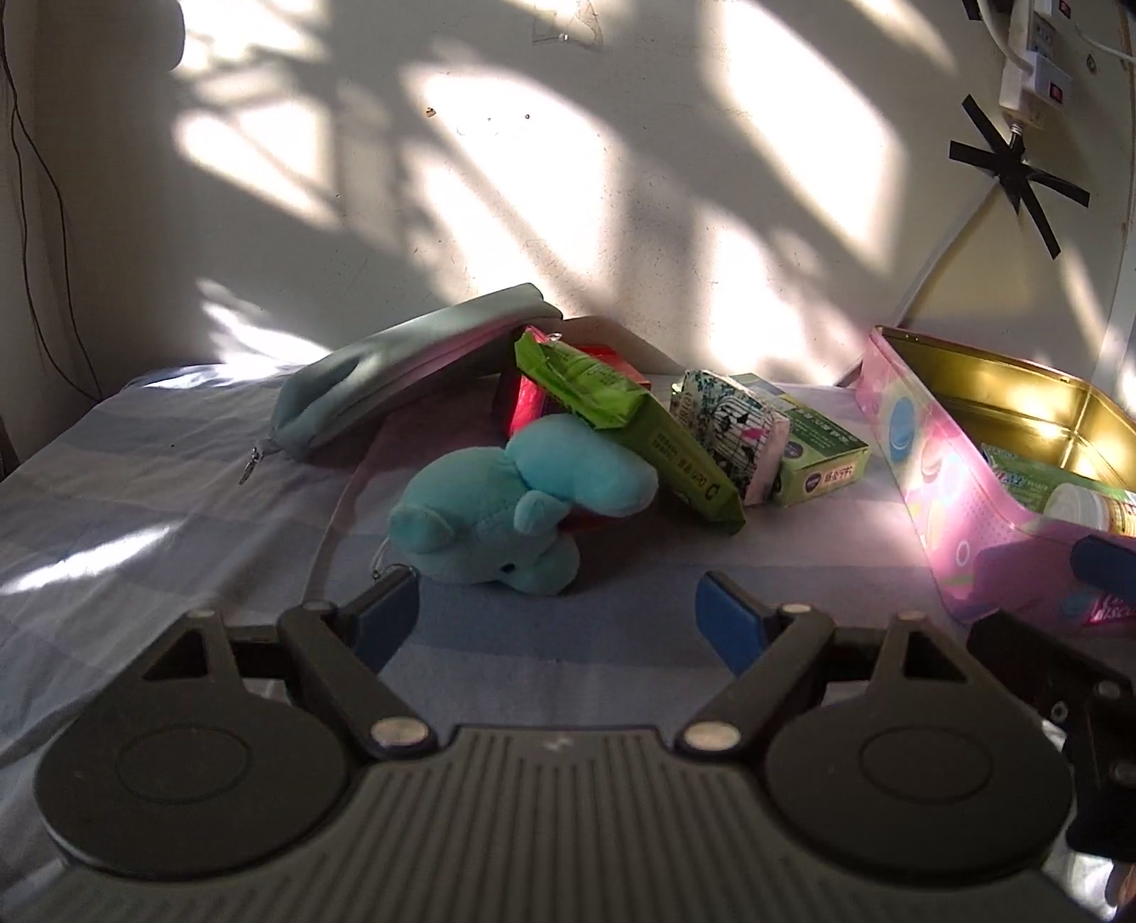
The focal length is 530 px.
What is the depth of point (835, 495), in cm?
29.6
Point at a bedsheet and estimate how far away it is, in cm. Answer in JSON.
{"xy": [132, 524], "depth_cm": 25.7}
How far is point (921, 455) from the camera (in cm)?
27.4
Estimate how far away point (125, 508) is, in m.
0.269
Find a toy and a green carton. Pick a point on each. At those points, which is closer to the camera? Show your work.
Toy: pixel (479, 514), depth ≈ 20.0 cm
Green carton: pixel (822, 459), depth ≈ 28.2 cm
Depths: 20.0 < 28.2
Closer: toy
